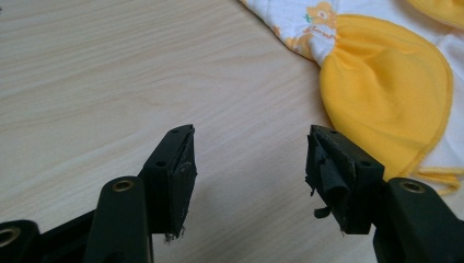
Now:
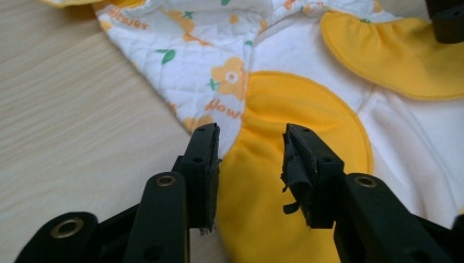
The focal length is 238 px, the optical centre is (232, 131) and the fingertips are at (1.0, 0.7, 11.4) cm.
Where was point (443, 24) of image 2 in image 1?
out of view
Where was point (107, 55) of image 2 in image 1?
out of view
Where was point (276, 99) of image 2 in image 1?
[361, 31]
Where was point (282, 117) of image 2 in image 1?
[368, 43]
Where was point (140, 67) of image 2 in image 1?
[250, 2]
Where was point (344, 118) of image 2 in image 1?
[421, 46]
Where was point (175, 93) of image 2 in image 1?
[279, 19]
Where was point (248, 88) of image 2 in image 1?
[337, 23]
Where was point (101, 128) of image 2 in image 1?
[219, 41]
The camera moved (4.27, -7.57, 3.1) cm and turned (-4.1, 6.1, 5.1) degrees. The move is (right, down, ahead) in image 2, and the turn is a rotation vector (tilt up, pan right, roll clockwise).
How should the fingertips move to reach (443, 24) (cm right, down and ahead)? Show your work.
Same point in image 1: out of view, so can't triangulate
Depth by eye: about 15.5 cm
Right of the camera: about 13.9 cm
Down from the camera: about -7.0 cm
From the fingertips = (right, down, depth) - fingertips = (13.9, -7.0, 15.5) - (1.0, 0.7, 11.4) = (12.9, -7.7, 4.1) cm
If I closed now, would that point be between the fingertips? no
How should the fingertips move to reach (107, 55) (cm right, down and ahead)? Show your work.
Same point in image 1: out of view, so can't triangulate
Depth by eye: about 16.2 cm
Right of the camera = (x - centre x) * depth / focal length = (107 - 232) * 16.2 / 238 = -8.5 cm
Down from the camera = (y - centre y) * depth / focal length = (55 - 131) * 16.2 / 238 = -5.2 cm
From the fingertips = (right, down, depth) - fingertips = (-8.5, -5.2, 16.2) - (1.0, 0.7, 11.4) = (-9.5, -5.9, 4.8) cm
If I closed now, would that point be between the fingertips? no
